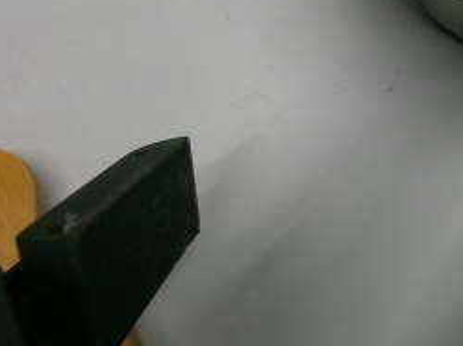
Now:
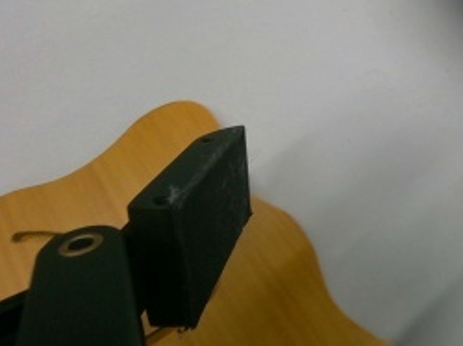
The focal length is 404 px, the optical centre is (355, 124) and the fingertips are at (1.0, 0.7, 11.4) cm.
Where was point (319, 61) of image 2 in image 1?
[187, 85]
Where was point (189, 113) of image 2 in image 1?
out of view
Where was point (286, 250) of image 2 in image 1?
out of view
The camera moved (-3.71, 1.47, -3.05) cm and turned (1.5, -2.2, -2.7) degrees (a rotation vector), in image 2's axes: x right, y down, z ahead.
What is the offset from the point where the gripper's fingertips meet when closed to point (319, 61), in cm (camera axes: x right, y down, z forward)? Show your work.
Match in image 1: (187, 85)
Lens distortion: small
Without the rotation = (187, 85) rotated by (-1.5, 2.2, 2.7) degrees = (207, 89)
Parallax in x = 207 − 319 = -112 px
Pixels from centre = 207 − 355 = -148 px
Depth = (focal length × move right − pixels from centre × move ahead) / parallax = (404 × (-3.71) − (-148) × (-3.05)) / (-112) = (-1498.84 − 451.4) / (-112) = -1950.24 / (-112) = 17.4 cm
Right of the camera = (x − centre x) × depth / focal length = (319 − 355) × 17.4 / 404 = -1.6 cm
Down from the camera = (y − centre y) × depth / focal length = (61 − 124) × 17.4 / 404 = -2.7 cm
Offset = (right, down, depth) − fingertips = (-1.6, -2.7, 17.4) − (1.0, 0.7, 11.4) = (-2.6, -3.4, 6.0) cm
Between the fingers? no
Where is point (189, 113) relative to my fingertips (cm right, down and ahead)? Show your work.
Match in image 1: out of view, so can't triangulate
Estimated depth ≈ 14.6 cm
Right of the camera = (x − centre x) × depth / focal length = (189 − 355) × 14.6 / 404 = -6.0 cm
Down from the camera = (y − centre y) × depth / focal length = (113 − 124) × 14.6 / 404 = -0.4 cm
Offset = (right, down, depth) − fingertips = (-6.0, -0.4, 14.6) − (1.0, 0.7, 11.4) = (-7.0, -1.1, 3.2) cm
Between the fingers? no
